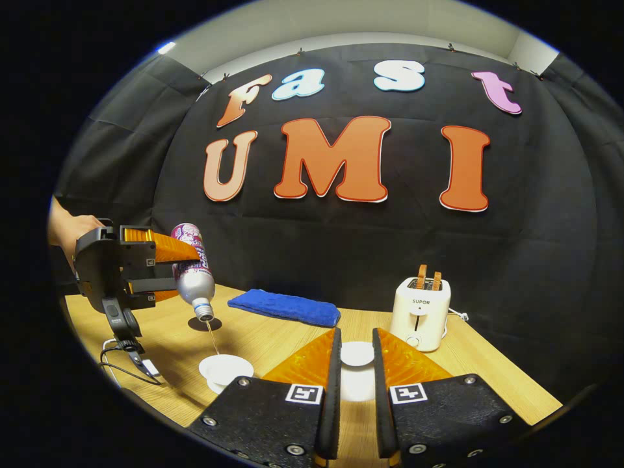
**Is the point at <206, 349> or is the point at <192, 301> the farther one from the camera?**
Measured from the camera, the farther of the point at <206, 349> and the point at <192, 301> is the point at <206, 349>.

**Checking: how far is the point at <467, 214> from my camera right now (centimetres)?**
The picture puts the point at <467, 214> at a depth of 45.7 centimeters.

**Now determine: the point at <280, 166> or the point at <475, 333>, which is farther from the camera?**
In terms of distance to the camera, between the point at <280, 166> and the point at <475, 333> the larger belongs to the point at <280, 166>.

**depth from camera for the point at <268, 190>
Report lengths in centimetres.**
The distance between the lens and the point at <268, 190> is 73.3 centimeters.

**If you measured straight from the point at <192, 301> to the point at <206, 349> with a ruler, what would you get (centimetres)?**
The distance from the point at <192, 301> to the point at <206, 349> is 20.7 centimeters.

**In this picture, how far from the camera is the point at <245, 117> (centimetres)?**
The picture puts the point at <245, 117> at a depth of 80.0 centimeters.

